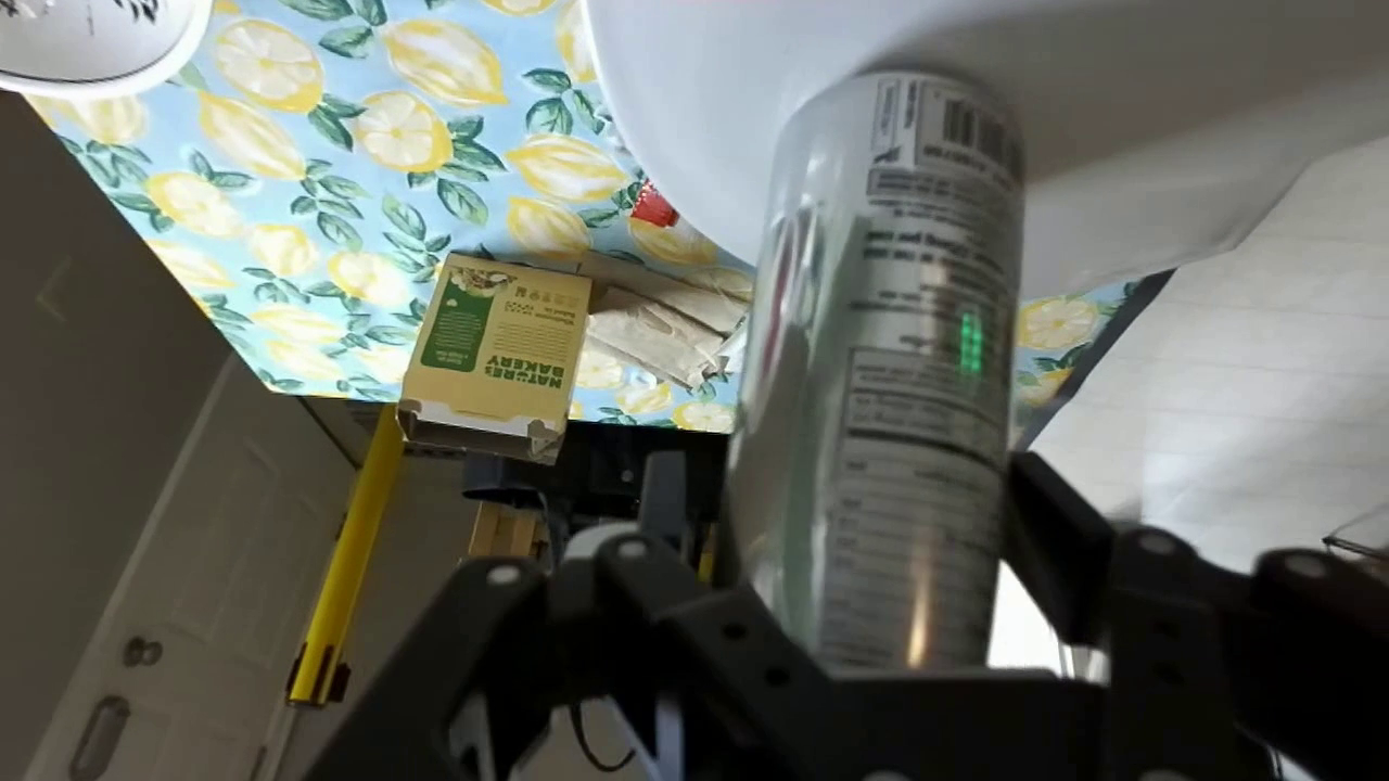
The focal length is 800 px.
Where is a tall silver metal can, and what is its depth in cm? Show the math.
Pixel: (883, 324)
Opposite edges: (744, 359), (1011, 381)
Apparent size = √((1011 − 744)² + (381 − 359)²) = 268 px
Physical size ≈ 5.0 cm
Distance from the camera = focal length × physical size ÷ apparent size = 800 × 5.0 ÷ 268 = 14.9 cm
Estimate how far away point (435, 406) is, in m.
0.65
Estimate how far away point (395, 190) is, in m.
0.65
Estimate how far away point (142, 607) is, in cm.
190.2
